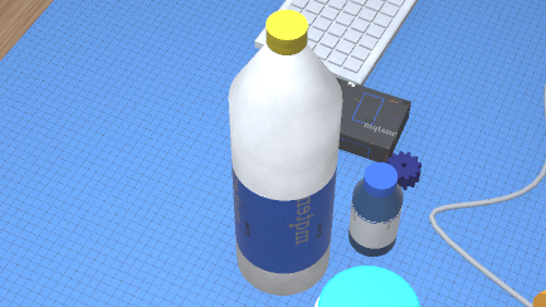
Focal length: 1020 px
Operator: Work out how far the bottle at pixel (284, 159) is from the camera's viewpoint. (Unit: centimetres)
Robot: 77.9
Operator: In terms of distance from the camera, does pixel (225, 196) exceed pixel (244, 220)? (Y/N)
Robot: Y
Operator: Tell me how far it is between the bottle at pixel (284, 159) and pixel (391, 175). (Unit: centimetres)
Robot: 16.0
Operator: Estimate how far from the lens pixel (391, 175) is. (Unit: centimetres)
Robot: 90.6
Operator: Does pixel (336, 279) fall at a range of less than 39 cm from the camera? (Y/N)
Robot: N
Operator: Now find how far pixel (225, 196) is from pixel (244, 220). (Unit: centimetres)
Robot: 14.1
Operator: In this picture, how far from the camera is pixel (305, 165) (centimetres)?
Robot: 79.0
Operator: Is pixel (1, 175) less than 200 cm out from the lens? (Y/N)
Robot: Y
